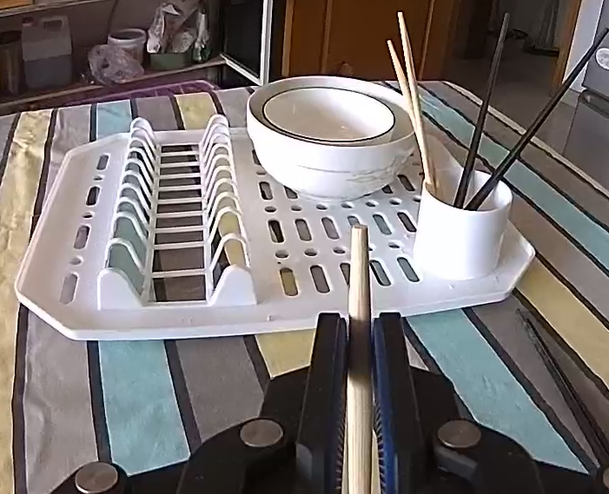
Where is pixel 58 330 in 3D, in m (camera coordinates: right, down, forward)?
(-0.169, 0.060, 0.337)

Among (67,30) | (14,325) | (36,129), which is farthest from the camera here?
(67,30)

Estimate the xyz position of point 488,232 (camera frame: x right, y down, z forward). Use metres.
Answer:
(0.130, -0.009, 0.365)

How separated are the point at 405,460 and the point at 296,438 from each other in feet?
0.059

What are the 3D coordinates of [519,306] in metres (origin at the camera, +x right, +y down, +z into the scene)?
(0.161, 0.048, 0.382)

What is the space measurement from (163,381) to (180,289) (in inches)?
3.30

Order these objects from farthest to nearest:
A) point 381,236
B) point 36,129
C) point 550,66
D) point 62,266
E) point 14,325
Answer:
point 550,66
point 36,129
point 381,236
point 62,266
point 14,325

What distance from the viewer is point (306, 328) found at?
13.94 inches

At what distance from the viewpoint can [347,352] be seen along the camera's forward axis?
0.115 meters

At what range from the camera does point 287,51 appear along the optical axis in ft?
5.423

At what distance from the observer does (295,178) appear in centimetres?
43.7

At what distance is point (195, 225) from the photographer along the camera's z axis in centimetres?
43.7

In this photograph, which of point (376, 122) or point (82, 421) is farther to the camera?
point (376, 122)

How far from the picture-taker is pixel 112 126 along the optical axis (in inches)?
22.88

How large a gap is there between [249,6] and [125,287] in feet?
4.816

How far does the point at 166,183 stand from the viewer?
485 millimetres

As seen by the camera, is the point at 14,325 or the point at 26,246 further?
the point at 26,246

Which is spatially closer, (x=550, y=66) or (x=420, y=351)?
(x=420, y=351)

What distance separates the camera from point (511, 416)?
0.301 meters

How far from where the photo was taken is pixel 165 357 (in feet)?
1.079

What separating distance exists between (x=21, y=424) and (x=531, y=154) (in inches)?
23.11

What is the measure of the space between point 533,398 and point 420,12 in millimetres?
1865

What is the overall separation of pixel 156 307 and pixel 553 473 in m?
0.308
